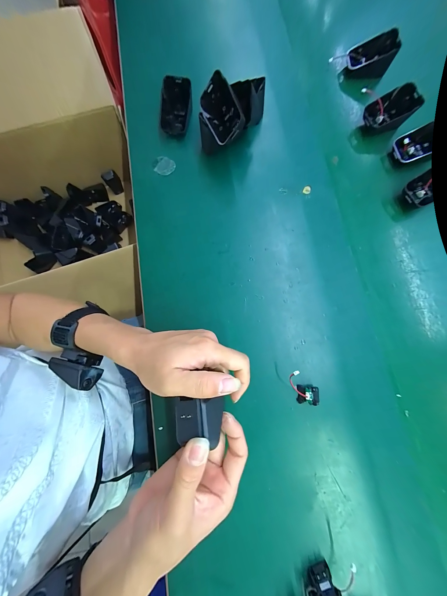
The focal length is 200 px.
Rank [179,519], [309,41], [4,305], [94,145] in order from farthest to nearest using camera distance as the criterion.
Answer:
[309,41], [94,145], [4,305], [179,519]

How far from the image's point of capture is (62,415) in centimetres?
26.4

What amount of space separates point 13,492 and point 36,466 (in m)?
0.023

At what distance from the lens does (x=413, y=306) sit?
0.278 meters

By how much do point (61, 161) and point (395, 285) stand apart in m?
0.812

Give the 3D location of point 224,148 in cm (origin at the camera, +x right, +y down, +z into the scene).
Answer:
(0.1, -23.5, 32.1)

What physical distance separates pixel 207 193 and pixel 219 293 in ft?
0.530

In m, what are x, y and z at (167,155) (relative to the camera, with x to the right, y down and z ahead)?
(-0.088, -0.225, 0.324)

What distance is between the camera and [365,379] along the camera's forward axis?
261mm

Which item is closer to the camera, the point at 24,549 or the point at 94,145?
the point at 24,549

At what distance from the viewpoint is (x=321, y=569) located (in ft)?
0.713

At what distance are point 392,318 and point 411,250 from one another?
0.345 ft

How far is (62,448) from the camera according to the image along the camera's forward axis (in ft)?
0.851

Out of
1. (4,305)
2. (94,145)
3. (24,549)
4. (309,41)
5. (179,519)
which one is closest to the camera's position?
(179,519)

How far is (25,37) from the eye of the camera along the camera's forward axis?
0.493m

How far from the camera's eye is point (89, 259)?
0.402m

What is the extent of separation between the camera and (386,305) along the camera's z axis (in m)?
0.277

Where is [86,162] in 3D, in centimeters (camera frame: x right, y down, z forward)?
(-38.3, -37.9, 57.3)

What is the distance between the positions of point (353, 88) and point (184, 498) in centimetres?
60.2

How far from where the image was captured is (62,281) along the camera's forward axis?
402 mm

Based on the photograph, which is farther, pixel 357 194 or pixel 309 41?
pixel 309 41

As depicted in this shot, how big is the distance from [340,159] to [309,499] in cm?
46.7
